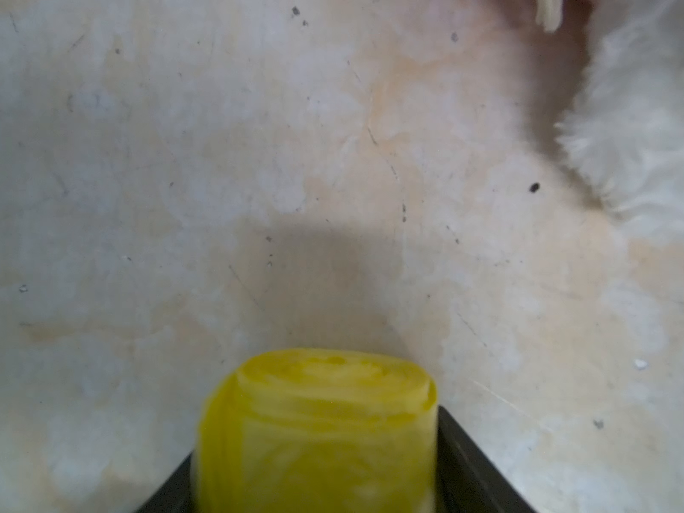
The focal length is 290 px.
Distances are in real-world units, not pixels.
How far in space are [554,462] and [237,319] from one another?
0.118 metres

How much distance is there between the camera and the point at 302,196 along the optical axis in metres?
0.107

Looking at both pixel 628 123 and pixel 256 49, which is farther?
pixel 256 49

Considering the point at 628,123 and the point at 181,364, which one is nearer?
the point at 628,123

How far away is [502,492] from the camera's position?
0.203 feet

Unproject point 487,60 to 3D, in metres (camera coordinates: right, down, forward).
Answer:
(0.054, -0.069, 0.108)

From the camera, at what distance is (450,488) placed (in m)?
0.078

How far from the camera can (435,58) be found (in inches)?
4.31

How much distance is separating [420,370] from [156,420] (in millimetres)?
95

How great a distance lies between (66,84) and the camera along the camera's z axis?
11.6cm

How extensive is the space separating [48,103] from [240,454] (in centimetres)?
14.8

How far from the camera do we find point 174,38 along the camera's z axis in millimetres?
116

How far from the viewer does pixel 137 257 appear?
0.108 m

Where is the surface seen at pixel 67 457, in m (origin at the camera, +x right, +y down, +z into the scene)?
(-0.099, 0.068, 0.102)

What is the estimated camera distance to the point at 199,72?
0.374 feet

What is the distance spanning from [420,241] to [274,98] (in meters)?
0.075

